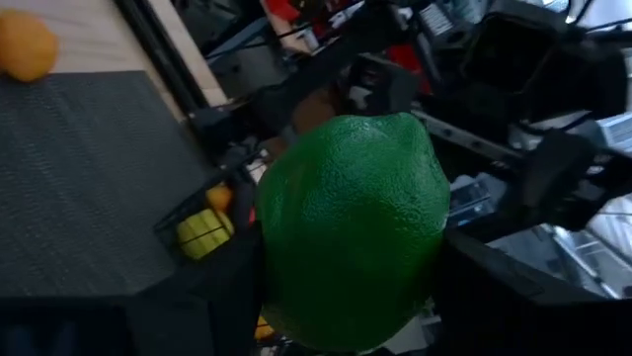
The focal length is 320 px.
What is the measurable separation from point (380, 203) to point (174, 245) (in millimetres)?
432

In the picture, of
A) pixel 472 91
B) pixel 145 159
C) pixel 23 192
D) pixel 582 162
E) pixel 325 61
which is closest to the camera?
pixel 582 162

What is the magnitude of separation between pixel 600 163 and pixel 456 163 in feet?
0.28

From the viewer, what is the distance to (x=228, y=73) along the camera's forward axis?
2683 millimetres

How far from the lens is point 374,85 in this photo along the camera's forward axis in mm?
229

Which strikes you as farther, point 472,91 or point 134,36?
point 134,36

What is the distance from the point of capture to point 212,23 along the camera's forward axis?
2.81 m

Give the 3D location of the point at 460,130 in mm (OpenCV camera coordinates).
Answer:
(101, -36, 226)

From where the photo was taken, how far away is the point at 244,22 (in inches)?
88.24

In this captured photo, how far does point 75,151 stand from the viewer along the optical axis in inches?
14.86

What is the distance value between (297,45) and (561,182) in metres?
2.05

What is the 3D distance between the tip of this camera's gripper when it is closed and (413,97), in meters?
0.15

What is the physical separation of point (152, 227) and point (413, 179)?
16.78 inches

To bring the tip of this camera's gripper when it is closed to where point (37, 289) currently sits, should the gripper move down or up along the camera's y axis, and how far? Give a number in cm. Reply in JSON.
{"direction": "down", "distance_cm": 8.0}

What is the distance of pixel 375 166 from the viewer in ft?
0.28

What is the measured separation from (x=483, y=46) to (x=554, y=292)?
8.26 inches

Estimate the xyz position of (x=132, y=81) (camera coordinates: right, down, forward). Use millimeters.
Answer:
(-299, -160, 512)

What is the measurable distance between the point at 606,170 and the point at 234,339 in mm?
245

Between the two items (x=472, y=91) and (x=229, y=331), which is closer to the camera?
(x=229, y=331)

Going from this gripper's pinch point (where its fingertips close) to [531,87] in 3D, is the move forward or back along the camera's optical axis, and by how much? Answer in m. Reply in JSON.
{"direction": "forward", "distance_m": 0.107}

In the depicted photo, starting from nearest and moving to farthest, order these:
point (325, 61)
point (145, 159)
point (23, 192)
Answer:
point (23, 192)
point (145, 159)
point (325, 61)

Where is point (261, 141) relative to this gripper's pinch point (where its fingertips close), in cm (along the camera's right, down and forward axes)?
(-12.5, -9.8, 53.6)

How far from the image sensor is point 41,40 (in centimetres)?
34.5

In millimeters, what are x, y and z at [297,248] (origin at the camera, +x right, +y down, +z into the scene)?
(-5, 18, 86)

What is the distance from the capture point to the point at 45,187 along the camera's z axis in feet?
1.09

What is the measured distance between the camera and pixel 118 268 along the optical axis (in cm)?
36.3

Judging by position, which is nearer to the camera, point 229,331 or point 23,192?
point 229,331
